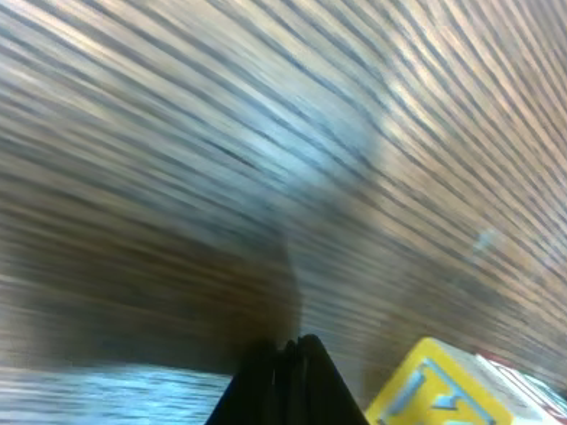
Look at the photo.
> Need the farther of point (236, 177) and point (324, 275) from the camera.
Between point (236, 177) and point (324, 275), the more distant from the lens is point (324, 275).
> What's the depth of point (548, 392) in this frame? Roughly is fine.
From the viewpoint of this photo, point (548, 392) is 17 centimeters away.
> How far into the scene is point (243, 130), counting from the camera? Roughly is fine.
Point (243, 130) has a depth from the camera of 7 centimeters.
